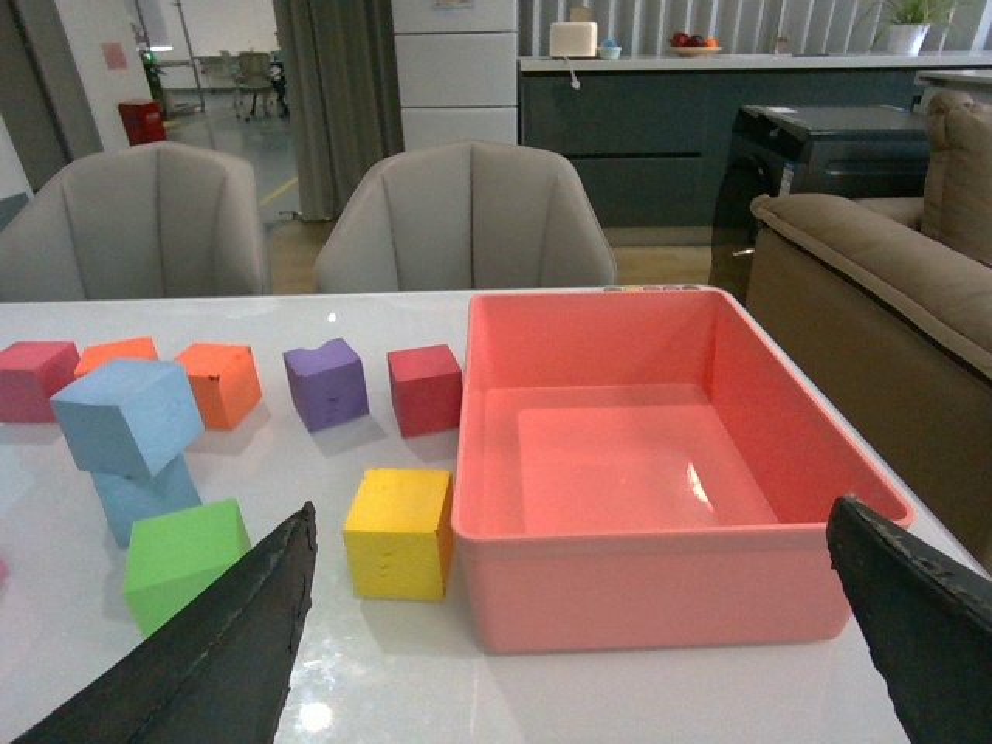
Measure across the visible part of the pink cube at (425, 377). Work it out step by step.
True span ≈ 8.0 cm
Endpoints: (421, 347), (433, 431)
Apparent span = sqrt((433 - 421)^2 + (431 - 347)^2) = 85 px
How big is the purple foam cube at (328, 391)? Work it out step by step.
True span ≈ 7.4 cm
Endpoints: (318, 348), (337, 423)
Apparent span = sqrt((337 - 318)^2 + (423 - 348)^2) = 77 px
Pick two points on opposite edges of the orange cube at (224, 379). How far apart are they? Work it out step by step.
True span ≈ 7.9 cm
Endpoints: (208, 343), (241, 418)
Apparent span = sqrt((241 - 208)^2 + (418 - 343)^2) = 82 px
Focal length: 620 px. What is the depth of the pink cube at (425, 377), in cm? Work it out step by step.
Distance from the camera = focal length * true span / apparent span = 620 * 8.0 / 85 = 58.4 cm
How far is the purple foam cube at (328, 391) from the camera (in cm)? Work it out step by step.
Distance from the camera = focal length * true span / apparent span = 620 * 7.4 / 77 = 59.6 cm
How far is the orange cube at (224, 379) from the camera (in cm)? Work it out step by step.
Distance from the camera = focal length * true span / apparent span = 620 * 7.9 / 82 = 59.7 cm
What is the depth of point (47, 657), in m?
0.379
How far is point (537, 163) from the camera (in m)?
1.048
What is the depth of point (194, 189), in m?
1.040
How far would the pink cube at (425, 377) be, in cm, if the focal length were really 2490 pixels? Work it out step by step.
Distance from the camera = focal length * true span / apparent span = 2490 * 8.0 / 85 = 234.4 cm
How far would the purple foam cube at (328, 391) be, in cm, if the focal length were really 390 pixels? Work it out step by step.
Distance from the camera = focal length * true span / apparent span = 390 * 7.4 / 77 = 37.5 cm
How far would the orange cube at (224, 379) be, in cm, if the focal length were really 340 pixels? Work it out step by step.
Distance from the camera = focal length * true span / apparent span = 340 * 7.9 / 82 = 32.8 cm
